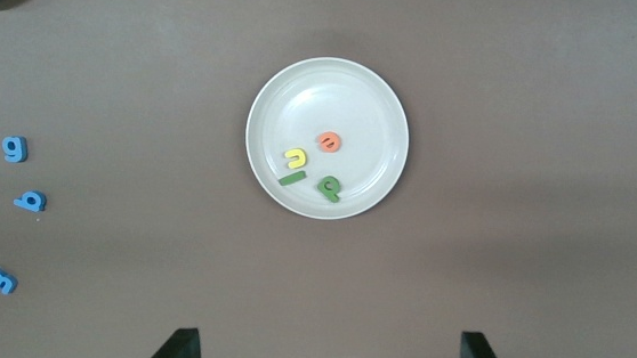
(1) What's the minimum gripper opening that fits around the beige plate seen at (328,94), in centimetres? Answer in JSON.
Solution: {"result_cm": 19.9}
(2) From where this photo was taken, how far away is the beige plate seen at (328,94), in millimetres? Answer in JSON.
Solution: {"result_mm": 548}
